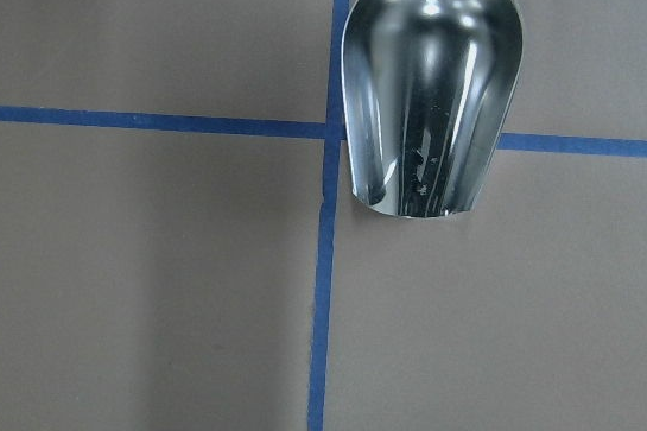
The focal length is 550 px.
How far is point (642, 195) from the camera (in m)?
0.324
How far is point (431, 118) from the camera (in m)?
0.305
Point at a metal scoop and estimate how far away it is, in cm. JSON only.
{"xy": [430, 86], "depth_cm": 30.2}
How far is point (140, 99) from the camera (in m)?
0.350
